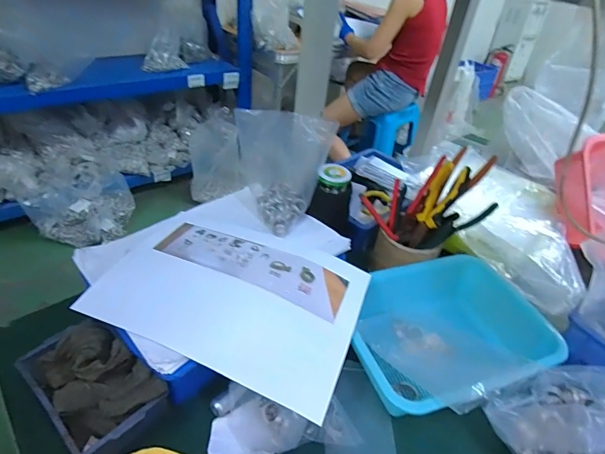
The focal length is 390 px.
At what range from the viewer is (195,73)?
69.67 inches

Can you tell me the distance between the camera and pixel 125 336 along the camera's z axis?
1.366ft

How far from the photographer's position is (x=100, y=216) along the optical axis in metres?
1.69

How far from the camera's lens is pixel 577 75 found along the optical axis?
0.79 meters

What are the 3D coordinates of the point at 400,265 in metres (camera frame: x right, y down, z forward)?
(0.149, 0.058, 0.589)

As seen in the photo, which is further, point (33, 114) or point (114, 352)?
point (33, 114)

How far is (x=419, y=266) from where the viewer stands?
595 mm

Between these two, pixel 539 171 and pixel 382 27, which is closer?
pixel 539 171

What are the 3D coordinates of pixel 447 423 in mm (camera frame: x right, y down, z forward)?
(167, 226, 449)

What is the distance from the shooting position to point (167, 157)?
74.18 inches

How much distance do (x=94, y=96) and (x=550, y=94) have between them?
5.429ft

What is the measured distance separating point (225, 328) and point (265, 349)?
4.9 cm

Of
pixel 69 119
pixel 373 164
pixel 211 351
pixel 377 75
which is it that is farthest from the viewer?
pixel 377 75

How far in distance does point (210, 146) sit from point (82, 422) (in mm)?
1502

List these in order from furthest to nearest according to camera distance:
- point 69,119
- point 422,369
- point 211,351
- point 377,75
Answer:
point 377,75
point 69,119
point 422,369
point 211,351

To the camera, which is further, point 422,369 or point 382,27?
point 382,27

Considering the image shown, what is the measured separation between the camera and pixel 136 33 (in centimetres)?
155.3

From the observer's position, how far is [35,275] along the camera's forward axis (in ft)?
5.33

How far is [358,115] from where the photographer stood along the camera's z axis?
190.3 cm

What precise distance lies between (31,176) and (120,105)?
1.547 ft

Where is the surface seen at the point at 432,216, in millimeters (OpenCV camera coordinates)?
(190, -15, 572)

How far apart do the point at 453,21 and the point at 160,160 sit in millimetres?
1544

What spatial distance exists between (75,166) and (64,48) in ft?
1.68
